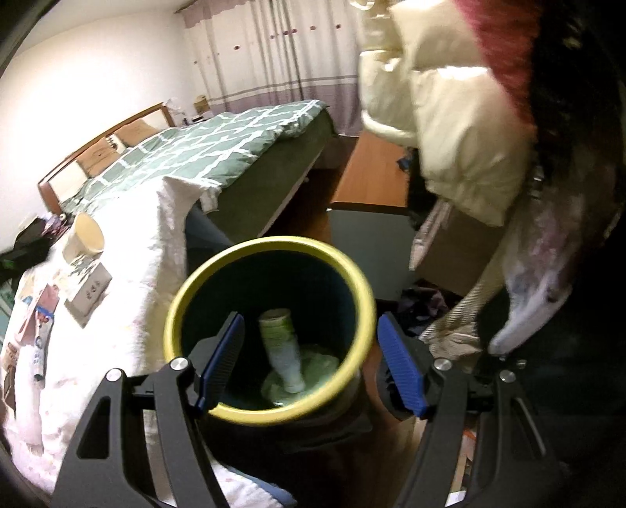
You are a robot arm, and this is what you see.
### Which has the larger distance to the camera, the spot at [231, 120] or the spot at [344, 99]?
The spot at [344, 99] is the farther one.

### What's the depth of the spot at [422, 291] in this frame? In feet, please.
About 2.1 feet from the camera.

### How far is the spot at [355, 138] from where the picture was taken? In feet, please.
Somewhere near 8.5 feet.

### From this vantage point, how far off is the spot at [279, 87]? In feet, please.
Roughly 7.9 feet from the viewpoint.

